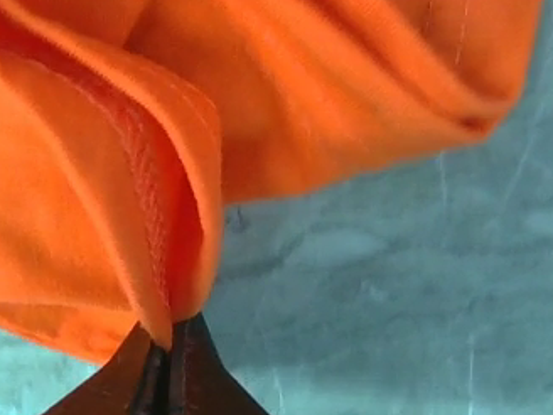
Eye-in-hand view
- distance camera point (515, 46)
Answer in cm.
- 11.7 cm
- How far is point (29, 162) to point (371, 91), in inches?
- 2.5 in
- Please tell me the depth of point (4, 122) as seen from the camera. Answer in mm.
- 121 mm
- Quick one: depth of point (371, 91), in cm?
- 11.3 cm
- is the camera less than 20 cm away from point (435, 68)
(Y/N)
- Y
